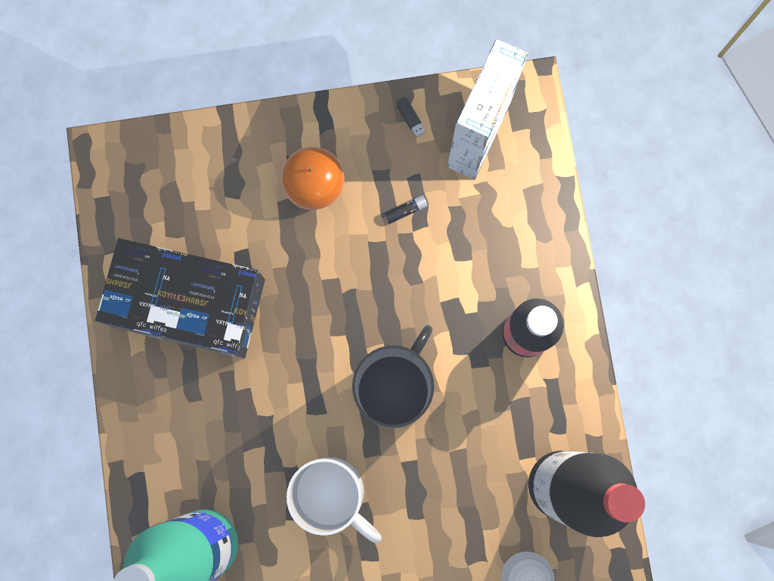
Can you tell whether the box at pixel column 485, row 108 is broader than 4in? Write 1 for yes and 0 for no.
0
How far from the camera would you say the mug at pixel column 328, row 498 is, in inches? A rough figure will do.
42in
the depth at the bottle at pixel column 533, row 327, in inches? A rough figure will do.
39in
